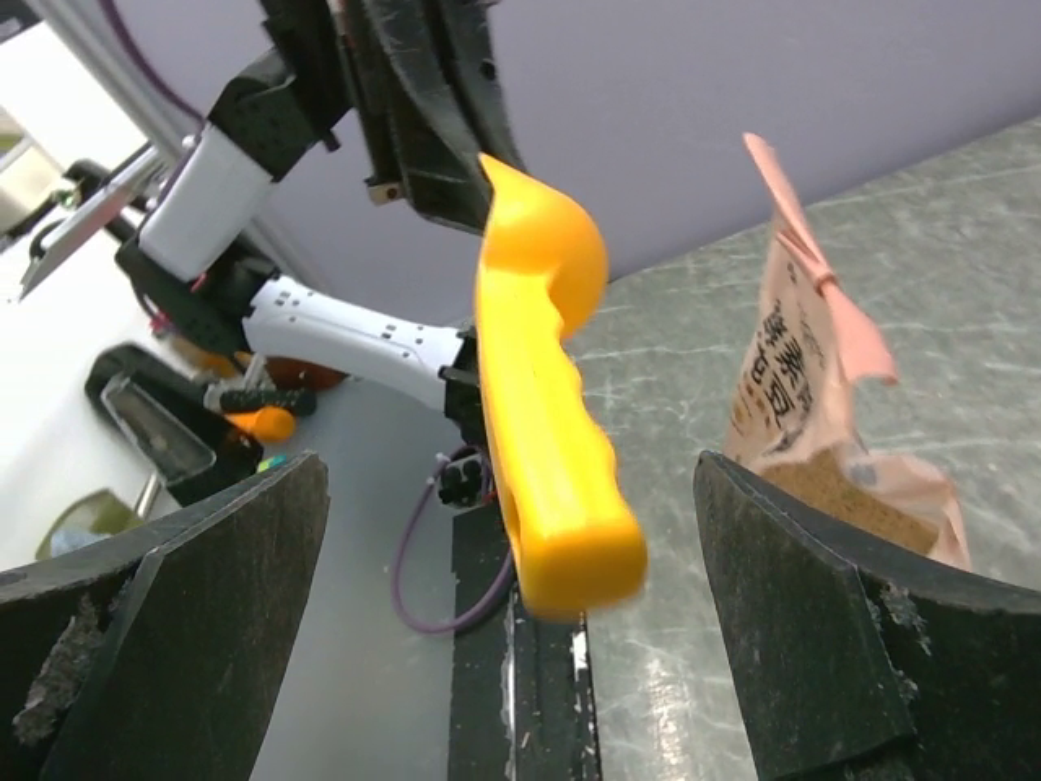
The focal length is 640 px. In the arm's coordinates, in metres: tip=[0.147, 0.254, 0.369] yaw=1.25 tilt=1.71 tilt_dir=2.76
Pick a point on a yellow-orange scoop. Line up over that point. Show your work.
Yellow-orange scoop: at (576, 541)
Going straight down, the gripper lands at: (509, 466)
Offset right in the image: about 0.021 m
Offset up in the image: about -0.035 m
Image right, in the arm's axes = (cos(yaw), sin(yaw)) = (cos(1.25), sin(1.25)) = (0.315, 0.949)
Image up, in the arm's axes = (-sin(yaw), cos(yaw)) = (-0.949, 0.315)
Move = offset right * image right + offset up * image up = 0.021 * (0.315, 0.949) + (-0.035) * (-0.949, 0.315) = (0.040, 0.009) m
New position = tip + move = (0.147, 0.254) + (0.040, 0.009) = (0.187, 0.263) m
Length of the move = sqrt(0.040^2 + 0.009^2) = 0.041 m
Lined up to begin with (within 0.02 m)? 0.041 >= 0.02, so no
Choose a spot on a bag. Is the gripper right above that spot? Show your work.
Bag: at (815, 345)
Going straight down, the gripper lands at: (509, 466)
Offset right in the image: about 0.097 m
Offset up in the image: about 0.143 m
Image right, in the arm's axes = (cos(yaw), sin(yaw)) = (cos(1.25), sin(1.25)) = (0.315, 0.949)
Image up, in the arm's axes = (-sin(yaw), cos(yaw)) = (-0.949, 0.315)
Move = offset right * image right + offset up * image up = 0.097 * (0.315, 0.949) + 0.143 * (-0.949, 0.315) = (-0.105, 0.137) m
New position = tip + move = (0.147, 0.254) + (-0.105, 0.137) = (0.042, 0.391) m
Length of the move = sqrt((-0.105)^2 + 0.137^2) = 0.173 m
Lined up (within 0.02 m)? 0.173 >= 0.02, so no
